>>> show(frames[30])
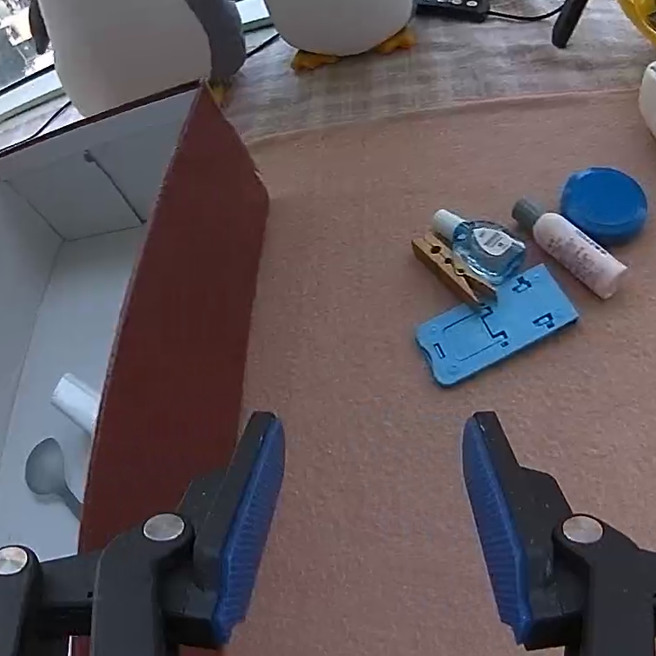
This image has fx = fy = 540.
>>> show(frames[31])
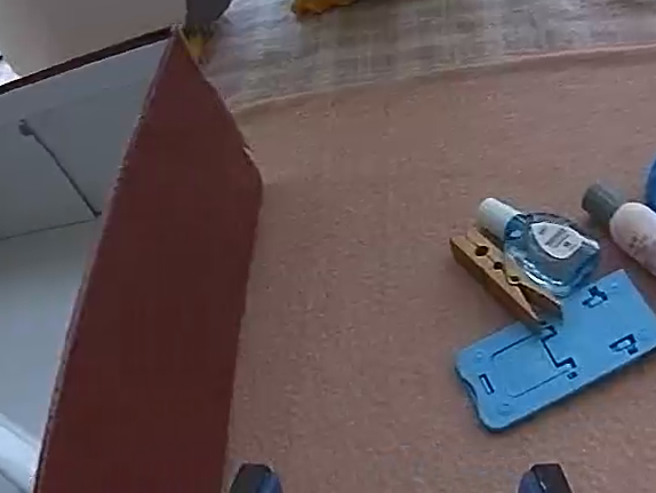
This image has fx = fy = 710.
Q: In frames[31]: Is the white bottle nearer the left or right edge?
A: Right.
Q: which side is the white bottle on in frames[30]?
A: Right.
